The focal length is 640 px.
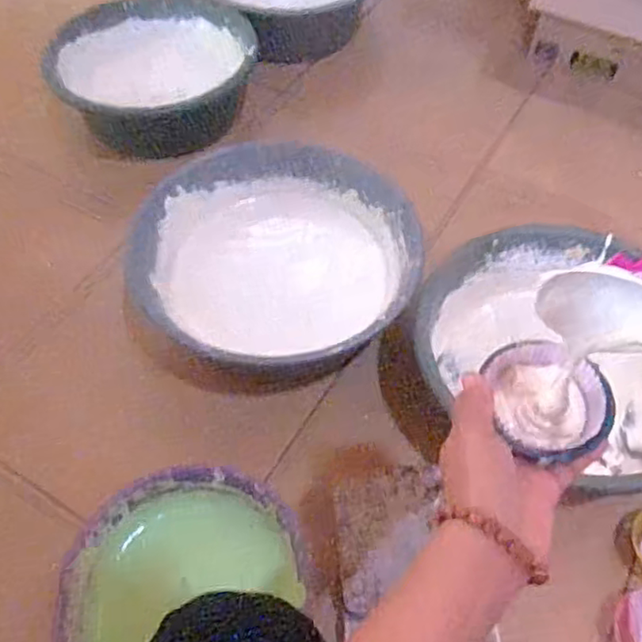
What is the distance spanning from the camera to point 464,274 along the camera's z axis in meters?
0.82

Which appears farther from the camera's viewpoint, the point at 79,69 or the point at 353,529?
the point at 79,69

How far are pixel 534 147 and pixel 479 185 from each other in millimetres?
142

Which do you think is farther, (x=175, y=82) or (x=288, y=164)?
(x=175, y=82)

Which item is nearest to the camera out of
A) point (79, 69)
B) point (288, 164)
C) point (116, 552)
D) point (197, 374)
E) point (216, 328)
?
point (116, 552)

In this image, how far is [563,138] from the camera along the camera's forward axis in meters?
1.19

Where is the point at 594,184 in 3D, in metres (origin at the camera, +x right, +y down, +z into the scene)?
(0.494, -0.247, 1.150)

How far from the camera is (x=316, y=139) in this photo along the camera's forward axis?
3.741 ft

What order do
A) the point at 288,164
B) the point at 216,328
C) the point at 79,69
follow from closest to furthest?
the point at 216,328, the point at 288,164, the point at 79,69

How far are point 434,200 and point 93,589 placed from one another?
80.2 centimetres

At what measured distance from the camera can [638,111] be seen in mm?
1222

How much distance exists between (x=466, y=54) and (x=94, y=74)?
0.71 meters

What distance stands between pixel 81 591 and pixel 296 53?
93.3cm

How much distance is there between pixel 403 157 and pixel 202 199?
1.378 feet

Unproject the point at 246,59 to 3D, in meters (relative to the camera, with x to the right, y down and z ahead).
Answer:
(-0.132, -0.462, 1.115)

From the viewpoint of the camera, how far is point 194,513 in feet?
2.24

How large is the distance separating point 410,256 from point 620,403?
322 mm

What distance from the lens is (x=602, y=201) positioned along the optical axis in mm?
1118

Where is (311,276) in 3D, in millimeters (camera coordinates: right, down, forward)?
(-13, -64, 901)

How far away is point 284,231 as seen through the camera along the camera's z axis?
3.054 feet

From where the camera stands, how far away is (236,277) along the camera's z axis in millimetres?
895

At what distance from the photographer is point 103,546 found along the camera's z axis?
2.147 feet
